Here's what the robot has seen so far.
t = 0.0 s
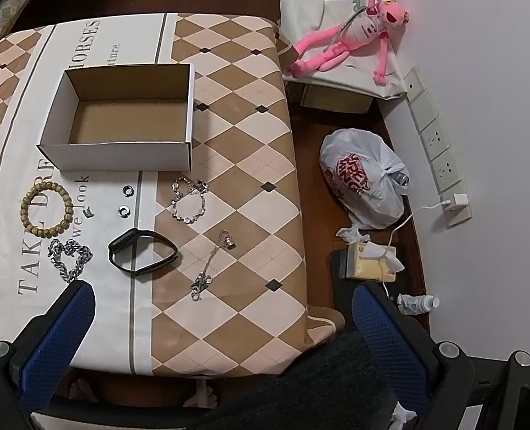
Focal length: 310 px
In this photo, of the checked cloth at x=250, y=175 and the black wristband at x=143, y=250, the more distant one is the checked cloth.
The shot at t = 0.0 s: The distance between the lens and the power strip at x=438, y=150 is 707 mm.
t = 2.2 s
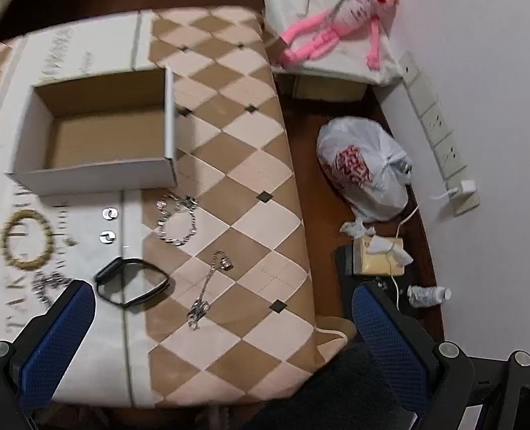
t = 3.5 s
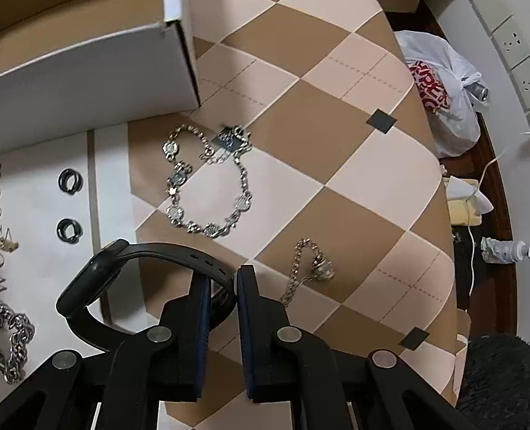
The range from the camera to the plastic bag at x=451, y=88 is 453 mm.
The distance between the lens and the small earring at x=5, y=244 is 134 mm.
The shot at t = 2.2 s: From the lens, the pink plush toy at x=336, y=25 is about 761 mm away.
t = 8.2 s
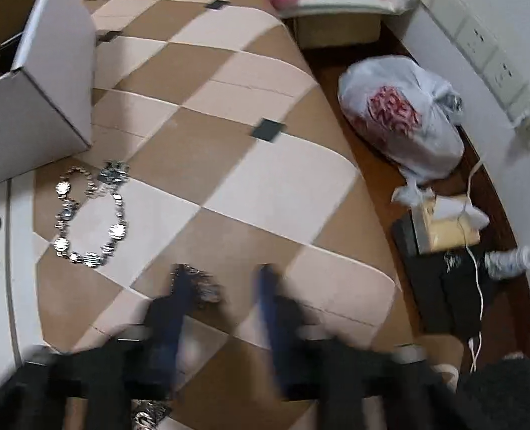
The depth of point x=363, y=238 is 137 mm.
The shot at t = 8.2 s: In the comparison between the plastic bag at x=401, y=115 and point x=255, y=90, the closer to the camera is point x=255, y=90.
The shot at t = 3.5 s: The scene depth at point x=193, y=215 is 146 mm.
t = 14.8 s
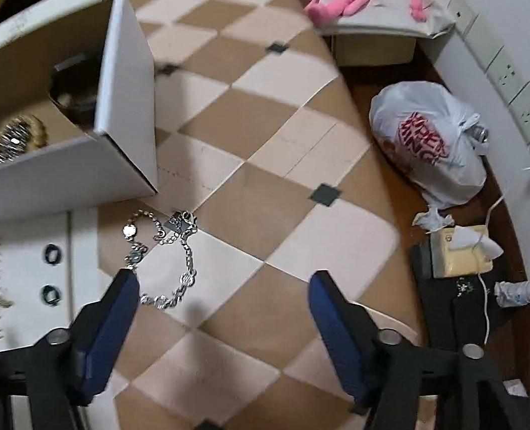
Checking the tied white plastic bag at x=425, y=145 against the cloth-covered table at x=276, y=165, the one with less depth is the cloth-covered table.
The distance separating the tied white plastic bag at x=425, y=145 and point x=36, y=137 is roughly 556 mm.
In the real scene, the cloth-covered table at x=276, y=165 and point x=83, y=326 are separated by 136 mm, point to point.
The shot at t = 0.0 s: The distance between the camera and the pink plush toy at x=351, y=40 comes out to 814 mm.
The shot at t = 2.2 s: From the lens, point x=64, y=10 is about 936 mm away.
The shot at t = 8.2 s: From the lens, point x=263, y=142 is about 150 mm away.
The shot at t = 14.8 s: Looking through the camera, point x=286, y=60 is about 203 mm away.
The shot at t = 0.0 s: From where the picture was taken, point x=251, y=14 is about 1139 mm away.
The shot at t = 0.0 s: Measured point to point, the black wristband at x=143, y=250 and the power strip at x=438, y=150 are 734 mm apart.
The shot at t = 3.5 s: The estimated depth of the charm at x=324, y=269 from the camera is 149 mm.
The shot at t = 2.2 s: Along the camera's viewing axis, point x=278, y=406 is 304 mm out.
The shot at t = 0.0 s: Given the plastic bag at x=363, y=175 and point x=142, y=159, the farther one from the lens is the plastic bag at x=363, y=175.
